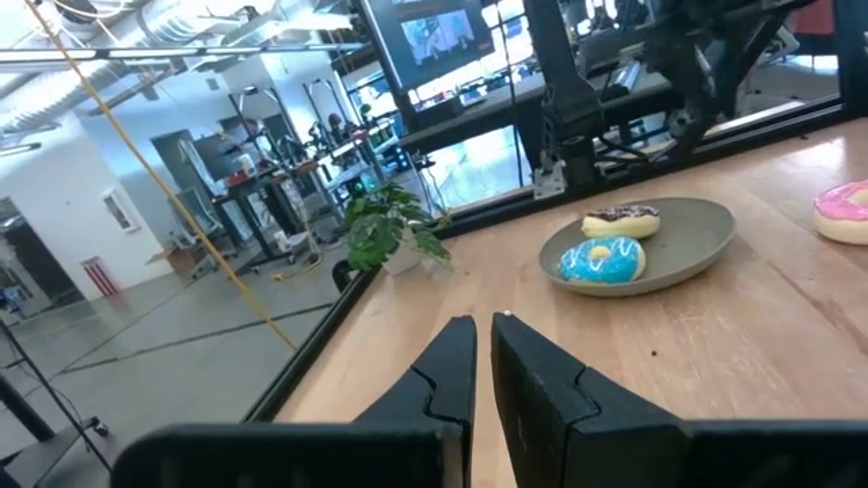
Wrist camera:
Turn this picture through a full turn: is the tiny blue donut @ (606,259) then on the left or right of it? Right
If the goal is to get the pink donut @ (842,204) nearer the photo's vertical midline, should I tap its right or left side? Right
If the arm on the image's left takes whichever of the two is further left, which does it take, the pink donut @ (842,204) or the tiny blue donut @ (606,259)? The tiny blue donut
